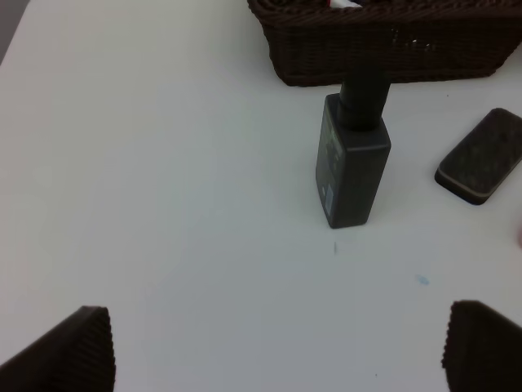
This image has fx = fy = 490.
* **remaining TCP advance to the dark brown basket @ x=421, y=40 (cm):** 38.4
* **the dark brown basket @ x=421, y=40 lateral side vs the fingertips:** right
